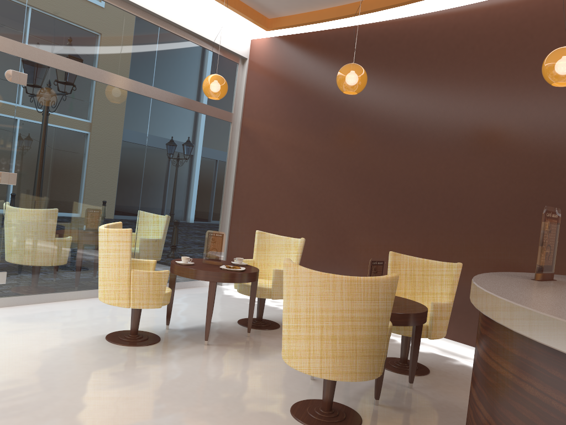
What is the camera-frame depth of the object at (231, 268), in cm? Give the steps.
Edges: (220, 266), (245, 269)
Actual size across the line of sight ≈ 24.3 cm
Size in the image = √((245 − 220)² + (269 − 266)²) = 25 px
Focal length ≈ 490 px
Distance = focal length × actual size ÷ size in the image = 490 × 24.3 ÷ 25 = 476.3 cm
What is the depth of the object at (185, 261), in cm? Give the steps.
Edges: (175, 261), (192, 261)
Actual size across the line of sight ≈ 16.6 cm
Size in the image = 192 − 175 = 17 px
Distance = focal length × actual size ÷ size in the image = 490 × 16.6 ÷ 17 = 478.5 cm
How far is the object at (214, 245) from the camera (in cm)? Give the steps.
Edges: (216, 231), (212, 264)
Actual size across the line of sight ≈ 33.5 cm
Size in the image = √((216 − 212)² + (264 − 231)²) = 33 px
Distance = focal length × actual size ÷ size in the image = 490 × 33.5 ÷ 33 = 497.4 cm
